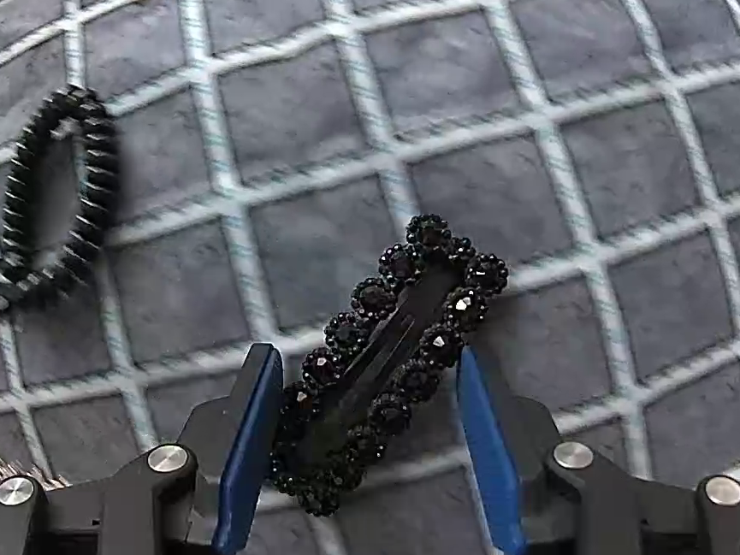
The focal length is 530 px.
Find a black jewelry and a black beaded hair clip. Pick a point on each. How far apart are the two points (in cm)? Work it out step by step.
Black jewelry: at (7, 281), depth ≈ 13.4 cm
Black beaded hair clip: at (382, 358), depth ≈ 11.9 cm
Difference across the image ≈ 11.5 cm
Depth difference = 13.4 − 11.9 = 1.5 cm
Total distance = √(difference across the image² + depth difference²) = √(11.5² + 1.5²) = 11.6 cm
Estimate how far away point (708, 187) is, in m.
0.13
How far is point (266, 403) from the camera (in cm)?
9.7
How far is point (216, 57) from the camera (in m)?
0.14
